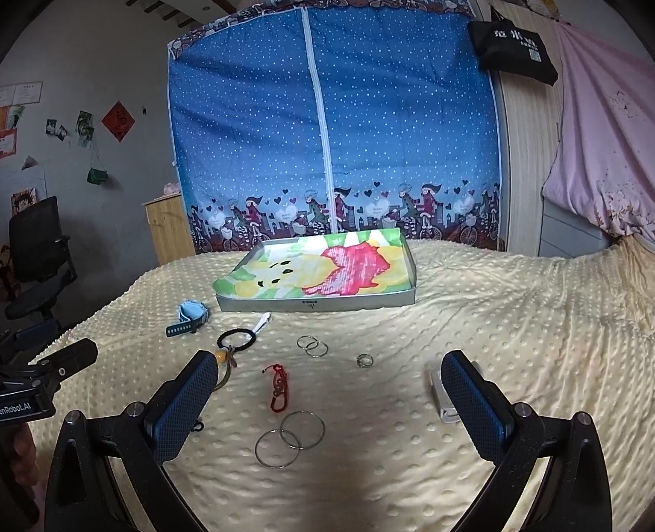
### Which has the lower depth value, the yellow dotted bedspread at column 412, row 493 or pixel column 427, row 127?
The yellow dotted bedspread at column 412, row 493

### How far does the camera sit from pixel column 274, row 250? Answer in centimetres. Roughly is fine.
64 cm

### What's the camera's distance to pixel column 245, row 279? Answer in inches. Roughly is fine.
21 in

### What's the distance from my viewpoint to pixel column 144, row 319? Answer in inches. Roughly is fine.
17 in

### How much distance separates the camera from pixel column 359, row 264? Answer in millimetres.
541 mm

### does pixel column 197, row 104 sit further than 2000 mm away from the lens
No

